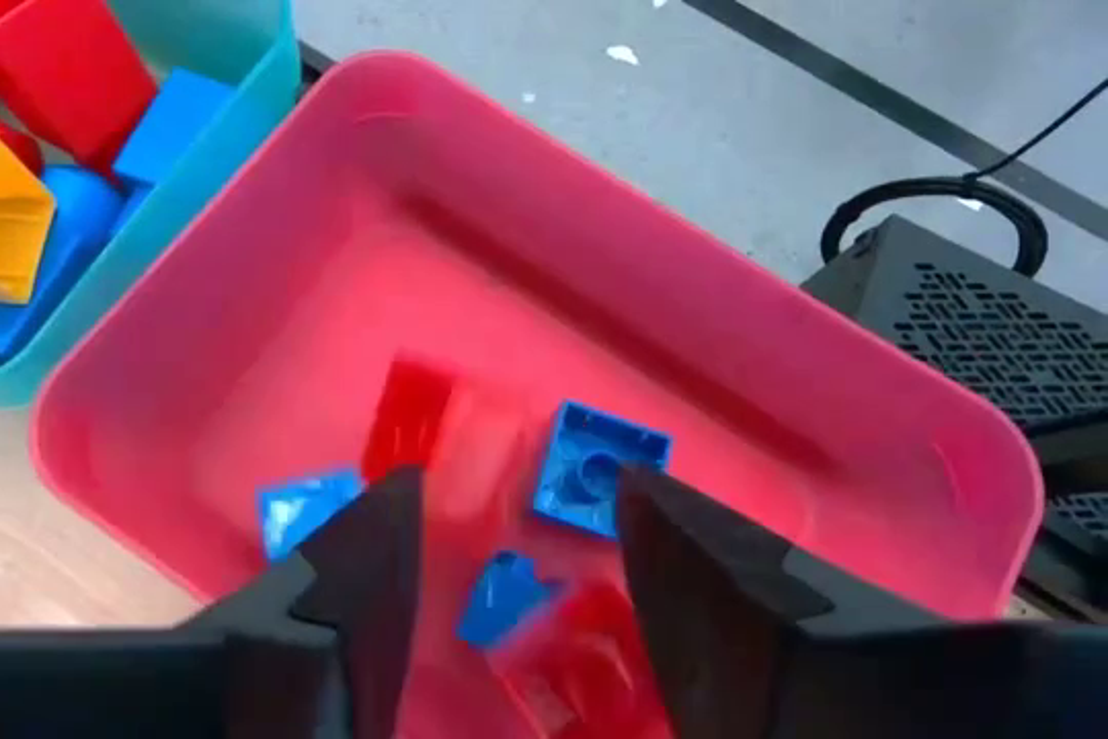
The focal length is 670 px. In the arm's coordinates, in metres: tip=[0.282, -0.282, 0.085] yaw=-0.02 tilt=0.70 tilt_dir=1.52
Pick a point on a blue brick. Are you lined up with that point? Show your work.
Blue brick: at (600, 442)
Spot straight below the gripper: (486, 534)
Gap right in the picture ≈ 0.031 m
Gap up in the picture ≈ 0.024 m
Picture right, in the arm's axes = (cos(yaw), sin(yaw)) = (cos(-0.02), sin(-0.02)) = (1.000, -0.020)
Picture up, in the arm's axes = (-sin(yaw), cos(yaw)) = (0.020, 1.000)
Move = gap right × picture right + gap up × picture up = 0.031 × (1.000, -0.020) + 0.024 × (0.020, 1.000) = (0.031, 0.023) m
Target = tip + move = (0.282, -0.282) + (0.031, 0.023) = (0.313, -0.259) m
Distance to move = √(0.031² + 0.023²) = 0.039 m
Lined up (within 0.02 m)? 0.039 ≥ 0.02, so no
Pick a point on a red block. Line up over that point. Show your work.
Red block: at (48, 50)
Spot straight below the gripper: (486, 534)
Gap right in the picture ≈ -0.112 m
Gap up in the picture ≈ 0.111 m
Picture right, in the arm's axes = (cos(yaw), sin(yaw)) = (cos(-0.02), sin(-0.02)) = (1.000, -0.020)
Picture up, in the arm's axes = (-sin(yaw), cos(yaw)) = (0.020, 1.000)
Move = gap right × picture right + gap up × picture up = -0.112 × (1.000, -0.020) + 0.111 × (0.020, 1.000) = (-0.110, 0.113) m
Target = tip + move = (0.282, -0.282) + (-0.110, 0.113) = (0.172, -0.169) m
Distance to move = √((-0.110)² + 0.113²) = 0.158 m
Lined up to begin with (within 0.02 m)? 0.158 ≥ 0.02, so no
